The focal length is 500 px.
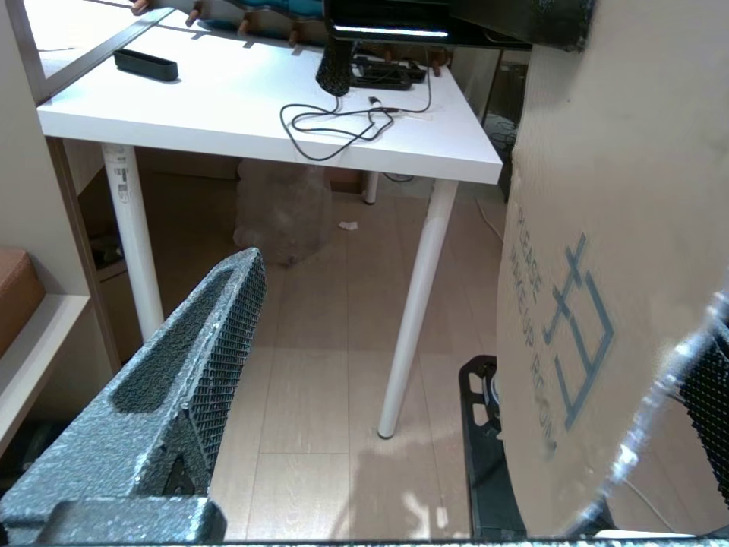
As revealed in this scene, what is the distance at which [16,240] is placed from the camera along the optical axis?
0.74m

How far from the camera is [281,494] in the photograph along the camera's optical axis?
3.328ft

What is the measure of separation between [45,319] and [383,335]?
82.4 centimetres

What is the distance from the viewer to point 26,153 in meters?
0.66

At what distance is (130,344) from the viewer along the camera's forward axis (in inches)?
46.88

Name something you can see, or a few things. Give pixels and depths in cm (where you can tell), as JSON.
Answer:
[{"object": "white table", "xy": [241, 106], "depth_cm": 70.6}, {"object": "loose black cable", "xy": [336, 126]}]

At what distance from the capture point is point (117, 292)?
3.636ft

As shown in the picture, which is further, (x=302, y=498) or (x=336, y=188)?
(x=336, y=188)

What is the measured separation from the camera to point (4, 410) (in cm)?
63.2

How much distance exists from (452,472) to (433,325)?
0.47 metres

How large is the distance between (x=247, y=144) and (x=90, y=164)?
10.73 inches

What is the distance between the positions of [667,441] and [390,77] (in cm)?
114.1

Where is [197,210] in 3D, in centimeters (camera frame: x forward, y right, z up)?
(177.5, -57.7, 21.8)

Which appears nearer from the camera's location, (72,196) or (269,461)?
(72,196)

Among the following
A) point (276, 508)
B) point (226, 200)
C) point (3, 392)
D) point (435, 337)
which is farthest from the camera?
point (226, 200)

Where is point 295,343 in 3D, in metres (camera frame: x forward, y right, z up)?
(1.331, -0.181, -0.185)

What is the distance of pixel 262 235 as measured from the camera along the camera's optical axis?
4.986 ft

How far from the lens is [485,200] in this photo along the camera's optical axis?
2.09 m
